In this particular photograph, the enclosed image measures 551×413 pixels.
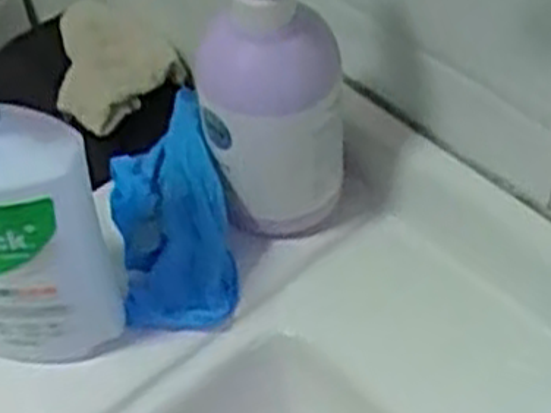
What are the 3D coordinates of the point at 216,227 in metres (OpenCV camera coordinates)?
(-0.033, 0.012, 0.603)

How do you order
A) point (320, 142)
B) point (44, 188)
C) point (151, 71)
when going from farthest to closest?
point (151, 71) → point (320, 142) → point (44, 188)

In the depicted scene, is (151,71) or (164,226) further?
(151,71)

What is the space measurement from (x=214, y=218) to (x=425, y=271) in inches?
4.97

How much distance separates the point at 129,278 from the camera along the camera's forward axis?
59.3 cm

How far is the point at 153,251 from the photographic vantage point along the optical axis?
1.950 feet

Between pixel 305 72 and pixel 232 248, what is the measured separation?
0.110 metres

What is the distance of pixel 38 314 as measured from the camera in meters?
0.546

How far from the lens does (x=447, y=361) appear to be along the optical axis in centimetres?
61.2

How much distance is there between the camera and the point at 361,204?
639 millimetres

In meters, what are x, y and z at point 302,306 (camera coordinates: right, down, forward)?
(0.016, 0.058, 0.619)

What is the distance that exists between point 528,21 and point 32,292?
0.276m

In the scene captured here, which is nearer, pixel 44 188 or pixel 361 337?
pixel 44 188

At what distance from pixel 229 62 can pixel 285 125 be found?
4.5cm

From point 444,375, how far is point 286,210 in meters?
0.130

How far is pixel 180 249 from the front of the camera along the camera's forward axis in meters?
0.602

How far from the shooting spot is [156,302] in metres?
0.589

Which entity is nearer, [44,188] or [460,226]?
[44,188]

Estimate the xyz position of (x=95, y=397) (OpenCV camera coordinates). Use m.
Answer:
(-0.096, 0.103, 0.581)

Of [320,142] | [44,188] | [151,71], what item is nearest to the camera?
[44,188]

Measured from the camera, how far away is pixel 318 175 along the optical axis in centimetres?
61.2

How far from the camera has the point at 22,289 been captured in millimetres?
533

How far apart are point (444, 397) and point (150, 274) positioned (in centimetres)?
17.9
